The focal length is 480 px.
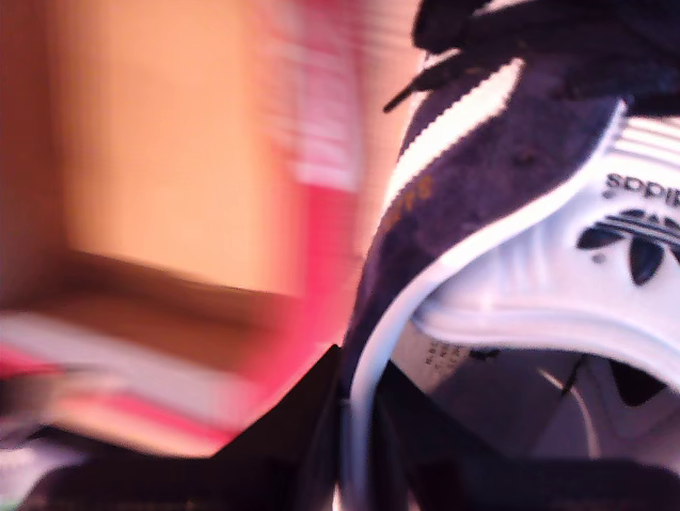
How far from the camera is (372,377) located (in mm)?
98

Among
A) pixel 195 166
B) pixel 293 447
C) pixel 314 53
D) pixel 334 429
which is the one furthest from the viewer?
pixel 195 166

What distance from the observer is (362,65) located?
0.869ft

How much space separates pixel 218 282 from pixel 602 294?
0.274 metres

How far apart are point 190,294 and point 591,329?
29.2cm

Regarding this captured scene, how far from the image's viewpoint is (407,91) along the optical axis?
10.24 inches

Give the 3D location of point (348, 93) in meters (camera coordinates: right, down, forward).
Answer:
(0.005, -0.089, 0.267)

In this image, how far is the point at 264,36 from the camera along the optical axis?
27.1cm

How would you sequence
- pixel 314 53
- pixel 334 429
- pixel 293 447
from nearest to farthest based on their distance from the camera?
1. pixel 293 447
2. pixel 334 429
3. pixel 314 53

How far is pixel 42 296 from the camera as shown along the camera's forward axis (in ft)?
1.127

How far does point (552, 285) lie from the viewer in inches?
3.37

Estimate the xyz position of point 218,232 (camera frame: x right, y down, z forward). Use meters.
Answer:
(-0.079, -0.015, 0.318)

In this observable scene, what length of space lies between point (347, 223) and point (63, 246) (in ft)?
0.712

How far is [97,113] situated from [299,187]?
0.532 feet

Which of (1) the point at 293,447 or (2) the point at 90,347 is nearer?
(1) the point at 293,447

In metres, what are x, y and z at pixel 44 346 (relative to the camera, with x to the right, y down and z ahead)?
(-0.180, 0.056, 0.300)

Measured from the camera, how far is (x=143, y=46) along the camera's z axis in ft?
1.012

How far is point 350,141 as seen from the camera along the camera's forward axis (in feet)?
0.900

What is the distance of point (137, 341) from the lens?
301mm

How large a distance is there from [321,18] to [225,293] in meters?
0.179

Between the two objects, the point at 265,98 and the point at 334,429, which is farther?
the point at 265,98

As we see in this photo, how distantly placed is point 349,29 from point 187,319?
0.688 feet

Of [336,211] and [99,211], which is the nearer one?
[336,211]
